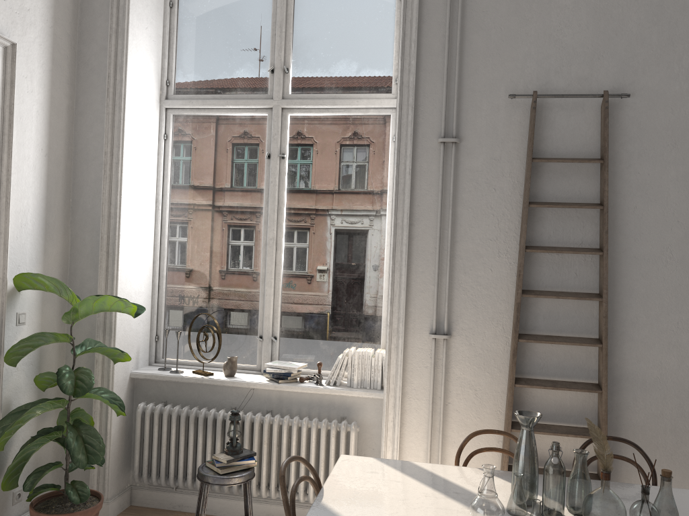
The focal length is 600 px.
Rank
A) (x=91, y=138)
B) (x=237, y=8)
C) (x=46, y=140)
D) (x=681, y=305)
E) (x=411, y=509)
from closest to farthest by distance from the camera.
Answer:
(x=411, y=509) < (x=681, y=305) < (x=46, y=140) < (x=91, y=138) < (x=237, y=8)

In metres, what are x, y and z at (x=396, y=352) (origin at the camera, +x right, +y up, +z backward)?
(0.31, -0.54, -3.59)

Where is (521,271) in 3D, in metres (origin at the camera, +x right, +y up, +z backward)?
(1.00, -0.05, -3.38)

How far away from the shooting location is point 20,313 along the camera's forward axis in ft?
11.7

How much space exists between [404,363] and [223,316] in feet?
4.78

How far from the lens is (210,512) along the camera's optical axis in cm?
407

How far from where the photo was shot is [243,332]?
14.1ft

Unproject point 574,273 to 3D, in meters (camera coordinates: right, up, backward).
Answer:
(1.32, -0.06, -3.43)

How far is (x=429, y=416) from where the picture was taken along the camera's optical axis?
3.53 metres

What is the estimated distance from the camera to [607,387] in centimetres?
340

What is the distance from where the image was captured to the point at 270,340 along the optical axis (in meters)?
4.22

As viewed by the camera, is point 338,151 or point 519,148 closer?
point 519,148

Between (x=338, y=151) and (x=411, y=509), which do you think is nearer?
(x=411, y=509)

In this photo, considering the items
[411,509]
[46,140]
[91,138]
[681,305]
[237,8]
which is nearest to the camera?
[411,509]

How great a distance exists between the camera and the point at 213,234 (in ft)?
14.3

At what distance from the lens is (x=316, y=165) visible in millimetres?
4216

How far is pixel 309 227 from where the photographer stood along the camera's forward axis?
422 cm

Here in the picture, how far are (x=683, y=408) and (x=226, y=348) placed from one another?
2.93 metres

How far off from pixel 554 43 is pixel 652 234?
1.23 m

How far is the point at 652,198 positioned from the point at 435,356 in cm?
152

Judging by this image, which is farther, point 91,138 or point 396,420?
point 91,138

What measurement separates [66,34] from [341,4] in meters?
1.84

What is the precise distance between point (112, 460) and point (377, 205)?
247 centimetres
